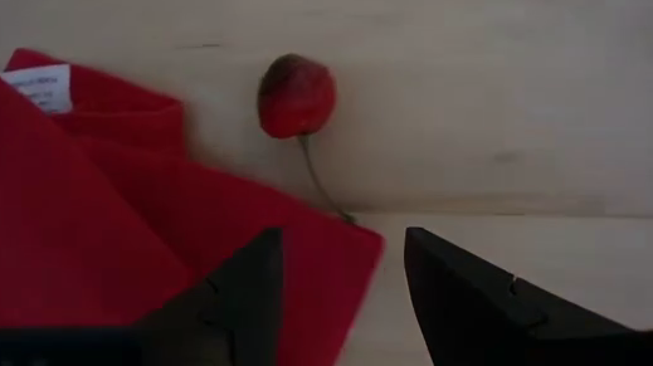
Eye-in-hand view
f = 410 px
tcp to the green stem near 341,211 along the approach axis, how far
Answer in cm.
About 2.8 cm.
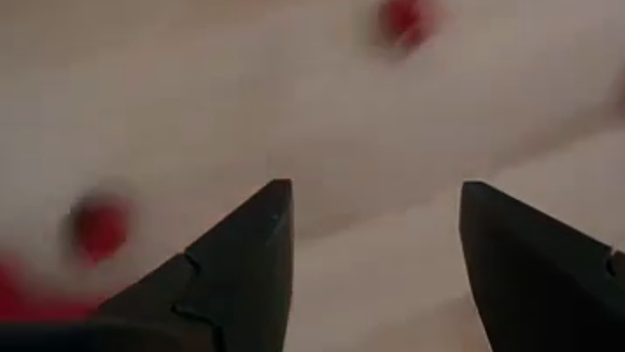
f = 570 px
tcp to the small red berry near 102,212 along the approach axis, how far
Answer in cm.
About 9.7 cm.
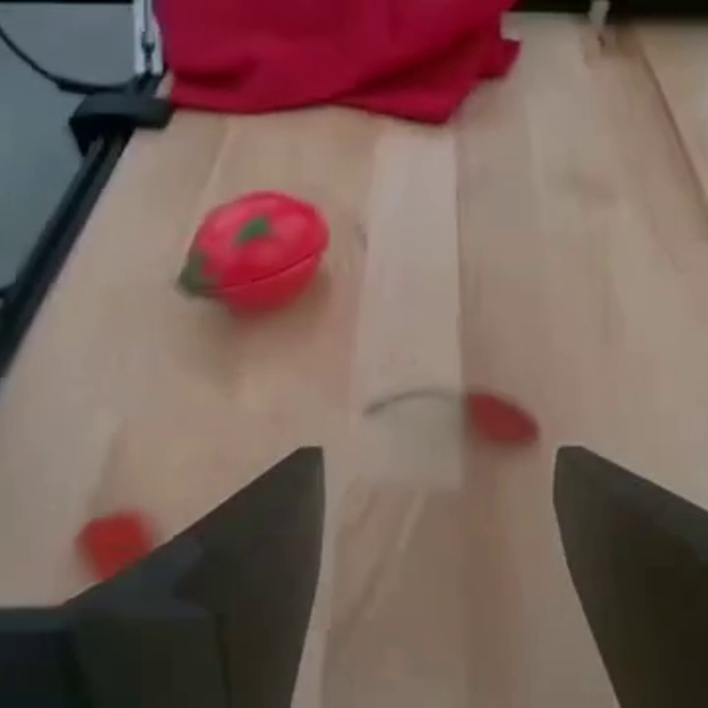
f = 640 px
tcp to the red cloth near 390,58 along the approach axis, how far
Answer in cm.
About 34.0 cm.
